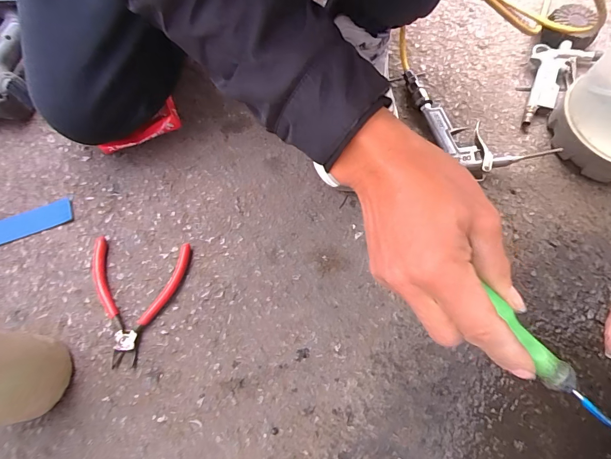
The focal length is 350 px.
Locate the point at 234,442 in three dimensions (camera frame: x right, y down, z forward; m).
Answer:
(-0.072, 0.215, 0.354)

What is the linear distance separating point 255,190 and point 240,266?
105 millimetres

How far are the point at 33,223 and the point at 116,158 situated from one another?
0.423ft

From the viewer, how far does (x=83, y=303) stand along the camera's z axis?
1.328 ft

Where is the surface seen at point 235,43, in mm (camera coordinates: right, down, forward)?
(-46, -120, 226)

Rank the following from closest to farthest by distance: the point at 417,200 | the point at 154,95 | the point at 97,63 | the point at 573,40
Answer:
the point at 417,200 < the point at 97,63 < the point at 154,95 < the point at 573,40

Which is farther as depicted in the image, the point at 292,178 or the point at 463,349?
the point at 292,178

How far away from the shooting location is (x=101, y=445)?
0.353m

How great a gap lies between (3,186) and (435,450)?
607 mm

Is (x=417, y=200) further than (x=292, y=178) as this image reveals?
No

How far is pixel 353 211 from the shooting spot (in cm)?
44.9

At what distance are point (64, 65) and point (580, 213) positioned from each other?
2.050 feet

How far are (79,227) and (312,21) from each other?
385 mm

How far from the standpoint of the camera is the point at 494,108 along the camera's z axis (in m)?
0.509

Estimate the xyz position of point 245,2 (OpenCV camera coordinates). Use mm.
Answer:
(-37, -139, 215)

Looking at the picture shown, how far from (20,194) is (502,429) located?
2.063ft

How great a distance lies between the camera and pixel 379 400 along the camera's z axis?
0.368m

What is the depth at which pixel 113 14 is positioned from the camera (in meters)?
0.347

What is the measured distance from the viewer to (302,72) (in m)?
0.219

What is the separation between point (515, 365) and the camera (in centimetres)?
20.5

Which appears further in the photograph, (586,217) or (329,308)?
(586,217)

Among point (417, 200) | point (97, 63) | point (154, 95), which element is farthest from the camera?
point (154, 95)

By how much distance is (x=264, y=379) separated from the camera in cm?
37.7
